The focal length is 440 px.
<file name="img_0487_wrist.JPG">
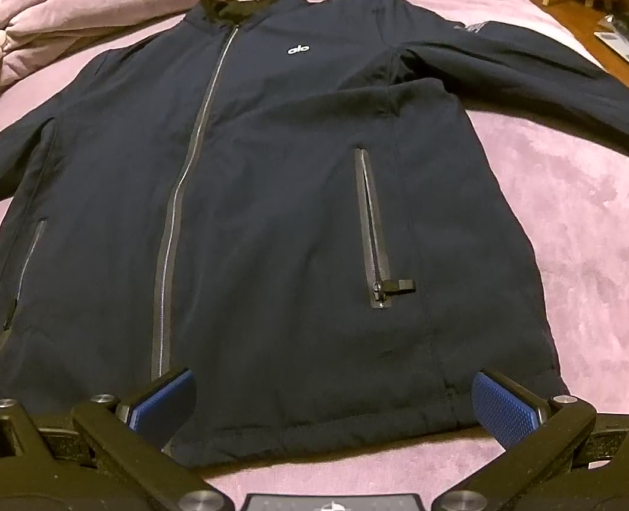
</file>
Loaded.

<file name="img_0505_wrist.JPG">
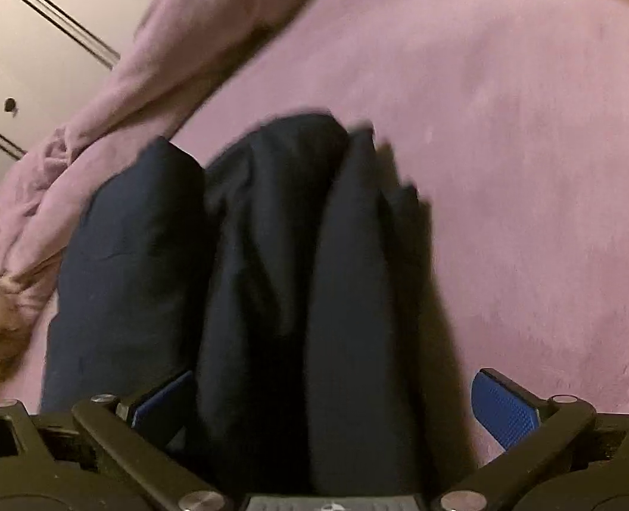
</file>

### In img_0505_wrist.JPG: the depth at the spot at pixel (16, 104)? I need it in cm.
The estimated depth of the spot at pixel (16, 104) from the camera is 191.8 centimeters.

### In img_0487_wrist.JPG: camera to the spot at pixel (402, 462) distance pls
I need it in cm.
The distance from the camera to the spot at pixel (402, 462) is 26.9 centimeters.

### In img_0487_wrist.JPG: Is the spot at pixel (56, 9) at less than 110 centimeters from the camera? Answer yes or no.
Yes

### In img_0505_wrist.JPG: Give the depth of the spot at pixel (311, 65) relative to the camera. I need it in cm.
The camera depth at the spot at pixel (311, 65) is 44.0 centimeters.

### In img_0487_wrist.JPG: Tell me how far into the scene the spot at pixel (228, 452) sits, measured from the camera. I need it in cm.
Seen from the camera, the spot at pixel (228, 452) lies at a depth of 28.0 centimeters.

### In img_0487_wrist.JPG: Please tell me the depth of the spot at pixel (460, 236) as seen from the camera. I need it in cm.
From the look of it, the spot at pixel (460, 236) is 34.2 centimeters from the camera.

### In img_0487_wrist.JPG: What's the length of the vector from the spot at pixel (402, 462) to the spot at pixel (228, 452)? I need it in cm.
The 3D distance between the spot at pixel (402, 462) and the spot at pixel (228, 452) comes to 11.8 centimeters.

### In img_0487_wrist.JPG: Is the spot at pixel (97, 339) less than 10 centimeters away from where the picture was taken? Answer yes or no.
No

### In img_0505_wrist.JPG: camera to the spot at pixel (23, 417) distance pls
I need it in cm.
The camera's distance to the spot at pixel (23, 417) comes out to 7.0 centimeters.

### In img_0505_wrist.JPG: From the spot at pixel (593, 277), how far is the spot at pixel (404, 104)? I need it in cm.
Taking depth into account, the spot at pixel (593, 277) and the spot at pixel (404, 104) are 19.1 centimeters apart.

